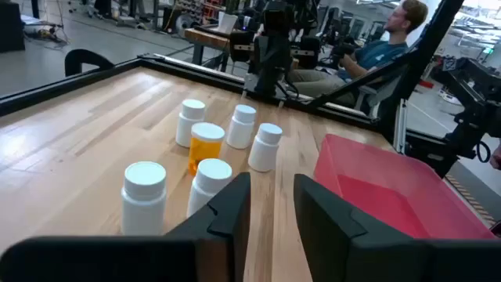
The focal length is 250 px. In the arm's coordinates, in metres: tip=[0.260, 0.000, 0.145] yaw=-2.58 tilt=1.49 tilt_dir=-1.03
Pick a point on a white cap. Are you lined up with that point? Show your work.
White cap: pixel (145, 172)
Where the gripper would land, going straight down: below the image
Gap right in the image ~ -0.090 m
Gap up in the image ~ 0.105 m
Image right, in the arm's axes = (cos(yaw), sin(yaw)) = (cos(-2.58), sin(-2.58)) = (-0.846, -0.533)
Image up, in the arm's axes = (-sin(yaw), cos(yaw)) = (0.533, -0.846)
Move = gap right * image right + gap up * image up = -0.090 * (-0.846, -0.533) + 0.105 * (0.533, -0.846) = (0.132, -0.041) m
Goal = tip + move = (0.260, 0.000) + (0.132, -0.041) = (0.392, -0.041) m
Distance to move = sqrt(0.132**2 + (-0.041)**2) = 0.138 m
Lined up (within 0.02 m)? 0.138 >= 0.02, so no
